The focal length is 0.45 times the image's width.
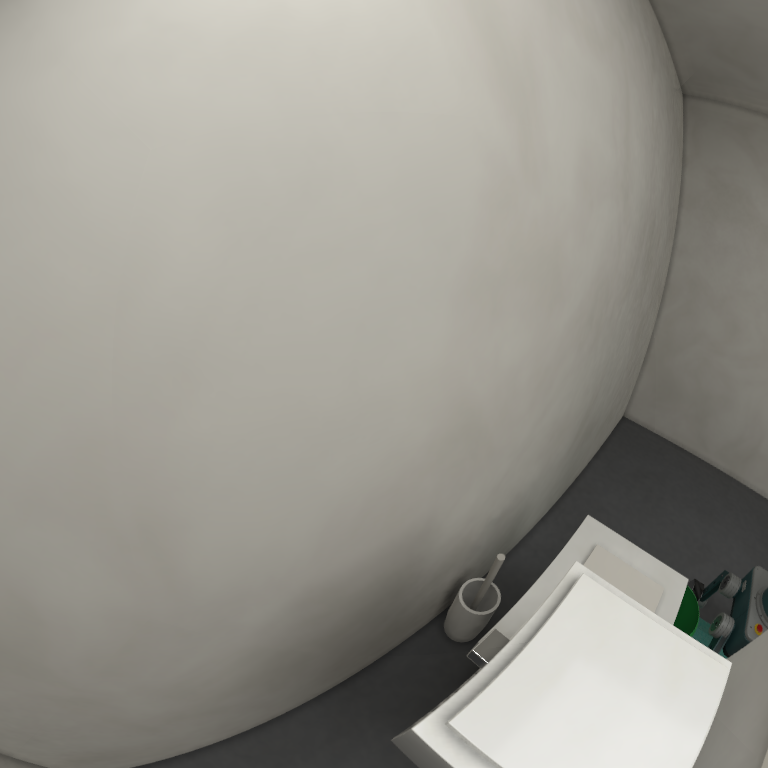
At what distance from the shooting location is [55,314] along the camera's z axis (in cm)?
15.7

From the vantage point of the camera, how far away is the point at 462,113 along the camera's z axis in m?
0.296

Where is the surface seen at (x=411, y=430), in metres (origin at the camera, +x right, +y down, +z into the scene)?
(0.037, 0.063, 0.466)

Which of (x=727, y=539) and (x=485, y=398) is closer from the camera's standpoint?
(x=485, y=398)

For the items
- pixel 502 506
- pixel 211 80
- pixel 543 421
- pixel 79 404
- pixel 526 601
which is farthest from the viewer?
pixel 502 506

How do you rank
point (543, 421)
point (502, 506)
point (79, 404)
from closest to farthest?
point (79, 404)
point (543, 421)
point (502, 506)

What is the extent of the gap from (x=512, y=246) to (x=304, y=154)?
332mm

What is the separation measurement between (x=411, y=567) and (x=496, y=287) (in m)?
0.600

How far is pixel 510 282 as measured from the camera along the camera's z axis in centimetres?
47.9

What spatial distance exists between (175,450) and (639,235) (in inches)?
55.90

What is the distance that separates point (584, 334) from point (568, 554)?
0.614 m

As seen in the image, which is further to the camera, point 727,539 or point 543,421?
point 727,539

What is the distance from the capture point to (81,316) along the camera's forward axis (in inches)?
6.76

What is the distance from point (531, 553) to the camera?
135.5cm

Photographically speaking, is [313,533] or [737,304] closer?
[313,533]

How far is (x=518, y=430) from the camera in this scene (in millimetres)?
739

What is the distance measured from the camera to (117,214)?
0.162 metres

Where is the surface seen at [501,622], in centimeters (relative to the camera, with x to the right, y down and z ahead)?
(27.5, 55.8, 64.4)

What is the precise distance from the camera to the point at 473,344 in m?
0.478

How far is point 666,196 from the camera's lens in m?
1.159

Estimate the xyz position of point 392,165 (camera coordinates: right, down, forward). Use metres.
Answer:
(0.008, -0.204, 0.279)

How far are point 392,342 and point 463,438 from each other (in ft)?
0.898

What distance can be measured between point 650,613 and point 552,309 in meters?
0.566
